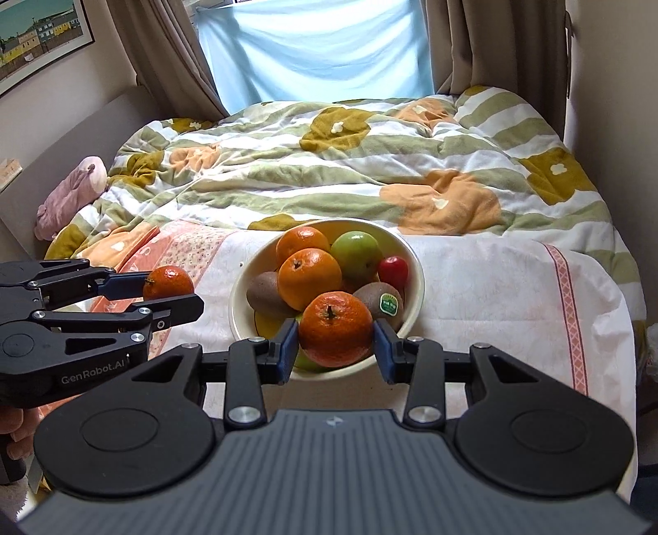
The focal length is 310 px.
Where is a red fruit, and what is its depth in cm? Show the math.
Position in the image: (394, 270)
Endpoints: (380, 262), (407, 279)
Size in pixels = sqrt((407 - 380)^2 + (279 - 262)^2) = 32 px
True size ≈ 3.2 cm
Depth = focal length * true size / size in pixels = 310 * 3.2 / 32 = 31.0 cm
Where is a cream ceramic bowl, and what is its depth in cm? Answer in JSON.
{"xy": [241, 315], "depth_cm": 30.8}
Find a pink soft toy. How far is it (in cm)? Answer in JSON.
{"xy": [83, 186], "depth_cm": 87.8}
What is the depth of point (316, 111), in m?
1.066
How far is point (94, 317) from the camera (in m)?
0.114
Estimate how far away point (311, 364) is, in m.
0.246
